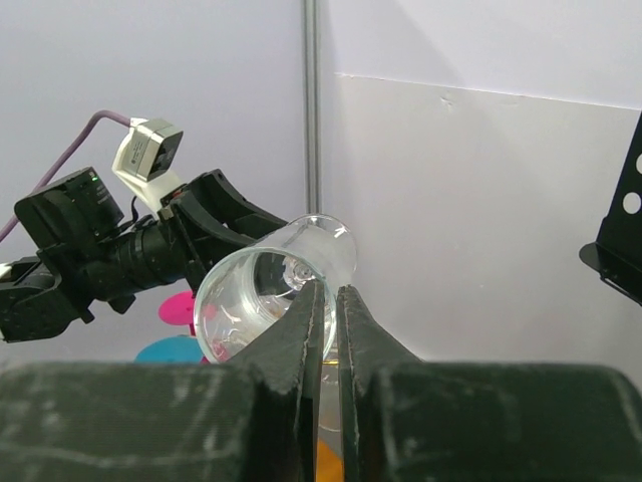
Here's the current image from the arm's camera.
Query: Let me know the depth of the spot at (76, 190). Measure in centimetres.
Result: 36.5 centimetres
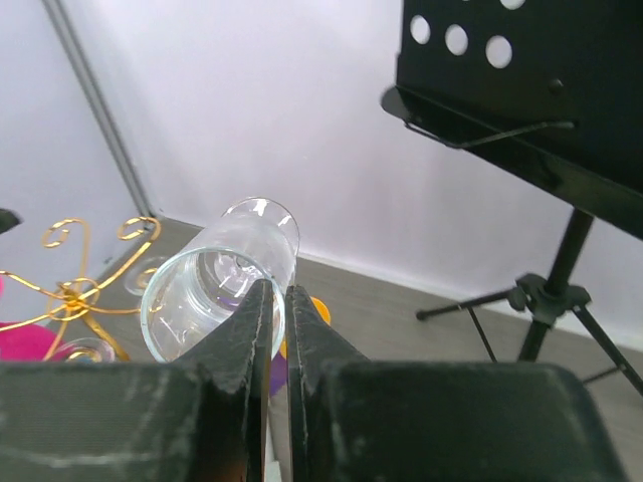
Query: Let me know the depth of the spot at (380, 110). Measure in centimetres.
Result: 66.7 centimetres
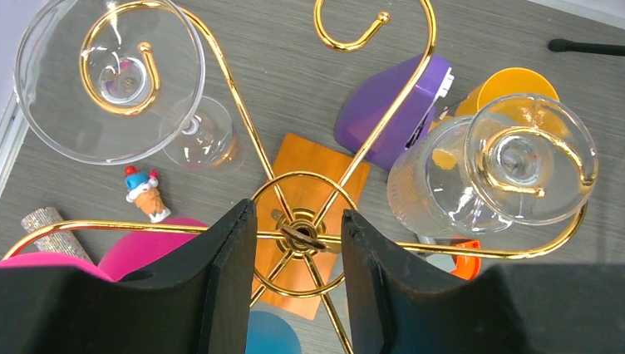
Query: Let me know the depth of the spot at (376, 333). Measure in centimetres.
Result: 7.3 centimetres
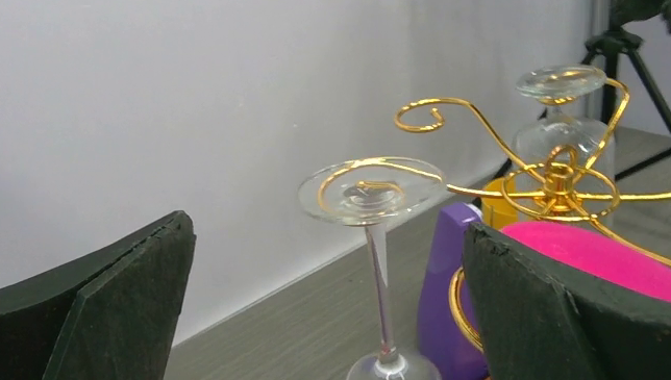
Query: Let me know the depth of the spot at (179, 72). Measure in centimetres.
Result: 55.0 centimetres
